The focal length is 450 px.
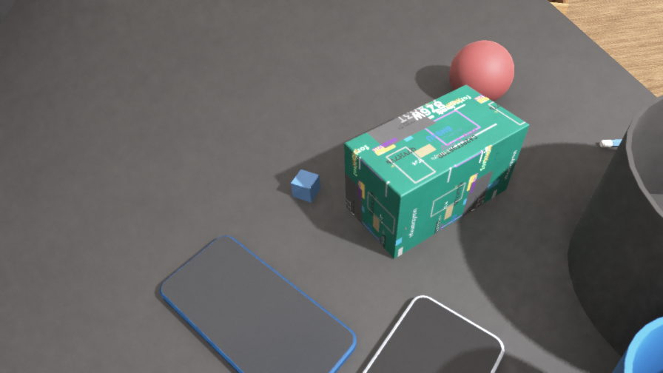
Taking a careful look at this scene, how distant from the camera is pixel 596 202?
1.038ft

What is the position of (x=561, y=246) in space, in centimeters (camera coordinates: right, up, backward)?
(19.0, -4.9, -36.9)

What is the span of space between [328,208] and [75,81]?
0.388 meters

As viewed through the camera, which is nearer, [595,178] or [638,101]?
[595,178]

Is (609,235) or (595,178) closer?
(609,235)

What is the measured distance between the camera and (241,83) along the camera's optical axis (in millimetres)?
547

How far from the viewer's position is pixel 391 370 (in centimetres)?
29.9

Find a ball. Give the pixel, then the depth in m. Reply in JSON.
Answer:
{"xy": [482, 69], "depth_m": 0.452}

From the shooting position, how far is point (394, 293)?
34.6 centimetres

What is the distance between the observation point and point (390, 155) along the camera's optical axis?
0.338 meters

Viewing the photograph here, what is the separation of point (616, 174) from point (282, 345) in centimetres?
24.9

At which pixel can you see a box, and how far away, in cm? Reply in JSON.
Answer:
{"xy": [431, 167], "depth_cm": 32.8}

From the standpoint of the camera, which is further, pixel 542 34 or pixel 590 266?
pixel 542 34

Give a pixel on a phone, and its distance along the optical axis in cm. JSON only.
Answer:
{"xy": [255, 314], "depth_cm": 33.0}

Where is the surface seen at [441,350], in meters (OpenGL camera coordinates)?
(0.075, -0.112, -0.306)

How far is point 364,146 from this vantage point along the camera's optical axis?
346 millimetres

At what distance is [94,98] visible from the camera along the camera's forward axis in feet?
1.771

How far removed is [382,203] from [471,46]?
0.747ft

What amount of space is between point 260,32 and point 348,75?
6.60 inches

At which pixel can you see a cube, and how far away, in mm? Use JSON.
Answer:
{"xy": [305, 186], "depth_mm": 401}

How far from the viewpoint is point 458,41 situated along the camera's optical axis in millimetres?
593
